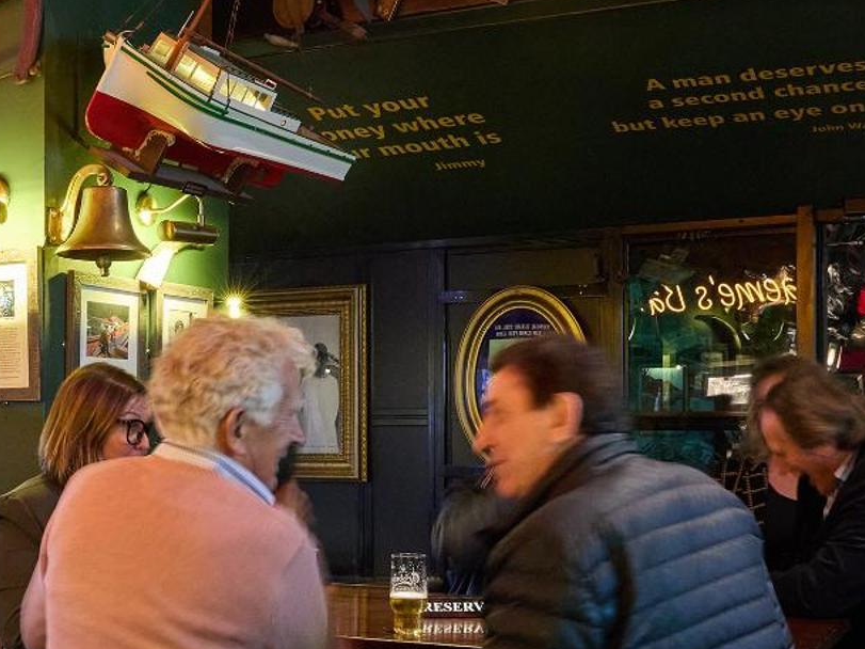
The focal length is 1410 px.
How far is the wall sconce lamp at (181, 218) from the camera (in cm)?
410.5
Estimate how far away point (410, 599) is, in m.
3.35
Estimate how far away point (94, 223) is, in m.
3.57
